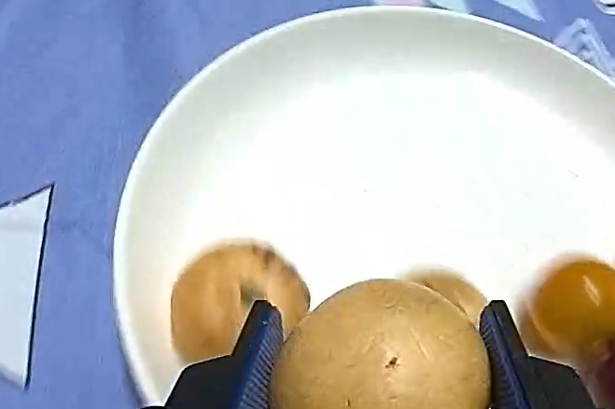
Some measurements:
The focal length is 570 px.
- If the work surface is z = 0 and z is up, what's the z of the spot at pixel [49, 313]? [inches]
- Measured up from the work surface, the spot at pixel [49, 313] is at 0.0 in.
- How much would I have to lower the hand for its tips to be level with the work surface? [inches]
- To bring its tips level with the work surface, the hand must descend 3.3 in.
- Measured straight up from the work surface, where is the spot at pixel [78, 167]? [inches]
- The spot at pixel [78, 167] is 0.0 in above the work surface.
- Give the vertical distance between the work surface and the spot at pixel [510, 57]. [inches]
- The spot at pixel [510, 57] is 1.0 in above the work surface.
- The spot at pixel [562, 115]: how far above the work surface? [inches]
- Relative to the work surface, the height of the spot at pixel [562, 115] is 0.6 in.
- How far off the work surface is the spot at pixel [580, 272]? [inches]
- Relative to the work surface, the height of the spot at pixel [580, 272] is 1.7 in.
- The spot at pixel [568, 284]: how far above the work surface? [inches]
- Relative to the work surface, the height of the spot at pixel [568, 284] is 1.6 in.
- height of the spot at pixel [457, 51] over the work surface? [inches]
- Measured up from the work surface, the spot at pixel [457, 51] is at 0.9 in.
